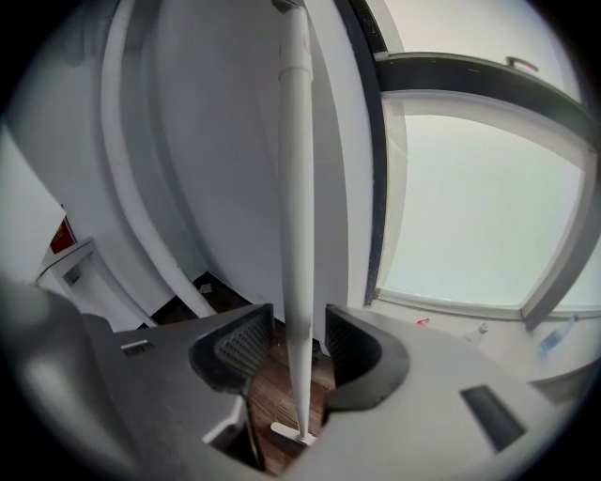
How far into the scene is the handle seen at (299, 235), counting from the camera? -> around 7.3 cm
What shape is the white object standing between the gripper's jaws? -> It is a long, thin, straight pole.
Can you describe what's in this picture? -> A gripper with two dark jaws is around a tall white pole above a brown wood-look floor, with pale walls behind and a bright window with a few small items on its sill to the right.
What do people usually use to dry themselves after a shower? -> A towel
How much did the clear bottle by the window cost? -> I can't tell from the photo.
